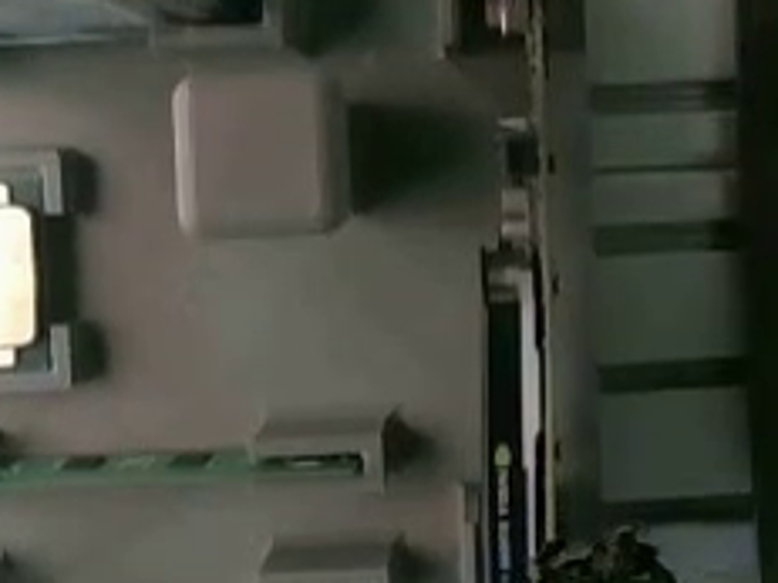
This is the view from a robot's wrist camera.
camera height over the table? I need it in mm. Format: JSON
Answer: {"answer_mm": 369}
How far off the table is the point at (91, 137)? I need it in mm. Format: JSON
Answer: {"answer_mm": 0}
